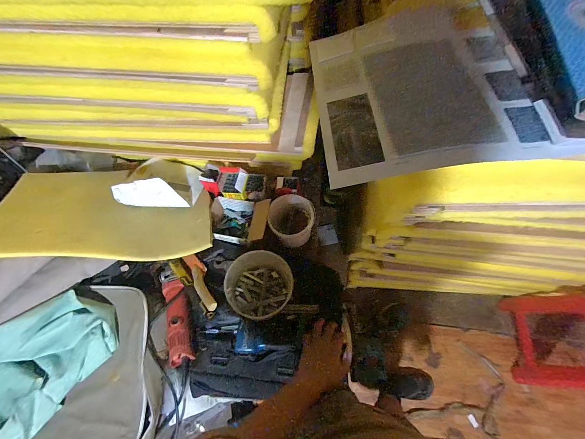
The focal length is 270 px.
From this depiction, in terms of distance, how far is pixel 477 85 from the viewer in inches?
13.51

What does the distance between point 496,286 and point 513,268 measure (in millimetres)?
131

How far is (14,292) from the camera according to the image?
1.895 feet

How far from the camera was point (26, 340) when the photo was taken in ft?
1.97

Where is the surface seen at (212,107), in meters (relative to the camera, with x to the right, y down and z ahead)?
(-0.186, -0.262, 0.634)

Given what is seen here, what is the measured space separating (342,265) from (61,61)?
1.08m

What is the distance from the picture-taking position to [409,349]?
1214 mm

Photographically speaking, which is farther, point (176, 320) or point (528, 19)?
point (176, 320)

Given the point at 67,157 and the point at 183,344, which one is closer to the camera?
the point at 183,344

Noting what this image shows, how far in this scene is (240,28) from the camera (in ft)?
1.57

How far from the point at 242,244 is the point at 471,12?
0.64 metres

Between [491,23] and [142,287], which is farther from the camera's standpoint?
[142,287]

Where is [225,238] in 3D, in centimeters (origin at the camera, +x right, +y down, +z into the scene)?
(-18.1, 5.1, 73.8)

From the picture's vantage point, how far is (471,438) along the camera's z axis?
1079mm

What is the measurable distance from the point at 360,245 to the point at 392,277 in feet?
0.87

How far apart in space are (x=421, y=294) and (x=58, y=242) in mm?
1360

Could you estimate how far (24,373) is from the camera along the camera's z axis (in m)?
0.61

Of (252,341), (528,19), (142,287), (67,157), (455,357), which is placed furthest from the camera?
(455,357)

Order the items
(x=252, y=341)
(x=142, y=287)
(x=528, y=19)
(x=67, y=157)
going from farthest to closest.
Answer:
(x=67, y=157)
(x=142, y=287)
(x=252, y=341)
(x=528, y=19)

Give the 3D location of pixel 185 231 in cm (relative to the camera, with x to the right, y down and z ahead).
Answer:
(-28.9, 3.4, 73.0)

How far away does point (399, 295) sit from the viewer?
128.0 centimetres

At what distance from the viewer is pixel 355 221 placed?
113.5 centimetres

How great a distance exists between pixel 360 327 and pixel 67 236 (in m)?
1.11
